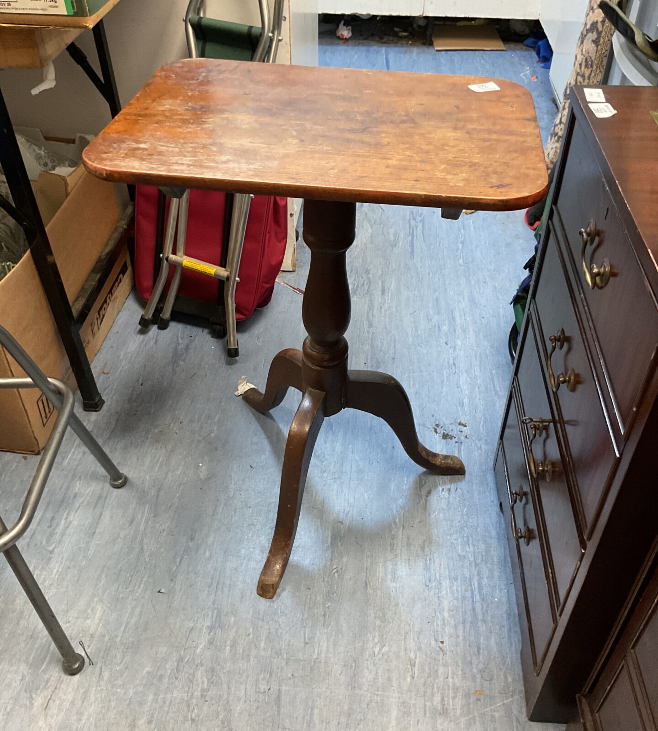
Question: Estimate how far from the lens the red suitcase is. Tell me briefly.
Answer: Roughly 2.15 m.

Question: Which of these two is further from the camera: point (482, 124), point (120, 519)? Answer in a sentence.
Answer: Point (120, 519) is further.

Question: How far would I have to move to get from the red suitcase at (210, 247) to the wooden tabletop edge at (320, 191) in a straight line? Tell me briefly.
Answer: Looks like 0.93 m.

Question: Determine the additional camera distance of point (24, 619) over the wooden tabletop edge at (320, 191). Tell me briefly.
Answer: 0.36 m.

Question: How far back from the lens is point (465, 201)? Tell me briefly.
Answer: Approximately 1.25 m.

